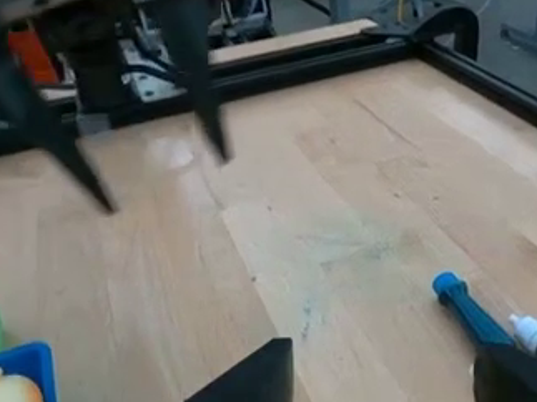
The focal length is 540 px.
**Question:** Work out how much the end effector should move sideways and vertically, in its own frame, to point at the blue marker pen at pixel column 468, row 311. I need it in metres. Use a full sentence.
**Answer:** The in-plane displacement from the gripper axis to the blue marker pen at pixel column 468, row 311 amounts to 0.067 metres right and 0.076 metres down.

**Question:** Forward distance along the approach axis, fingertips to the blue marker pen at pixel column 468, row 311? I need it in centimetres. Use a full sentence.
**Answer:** The remaining forward travel before the fingers are even with the blue marker pen at pixel column 468, row 311 is 18.3 centimetres.

